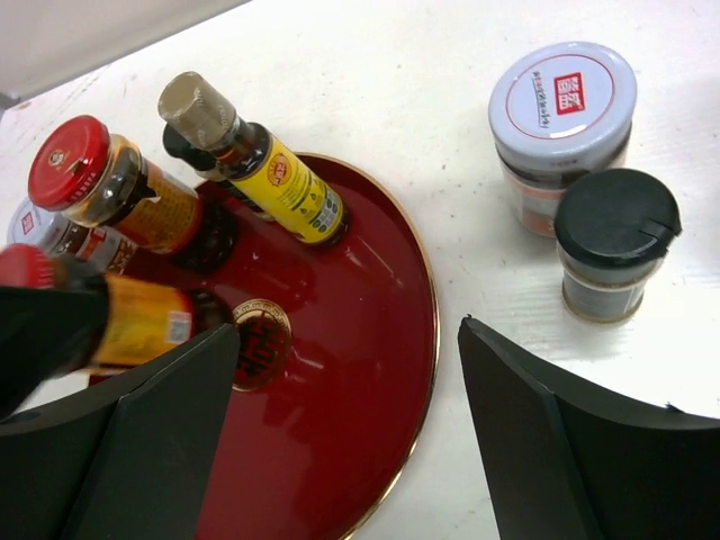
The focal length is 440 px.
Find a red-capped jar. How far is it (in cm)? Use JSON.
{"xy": [91, 174], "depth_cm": 26.1}
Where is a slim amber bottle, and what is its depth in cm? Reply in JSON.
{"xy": [255, 162], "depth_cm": 24.4}
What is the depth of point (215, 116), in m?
0.216
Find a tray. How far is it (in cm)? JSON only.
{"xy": [323, 421], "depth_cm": 29.1}
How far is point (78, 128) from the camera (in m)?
0.275
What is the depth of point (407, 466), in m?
0.263
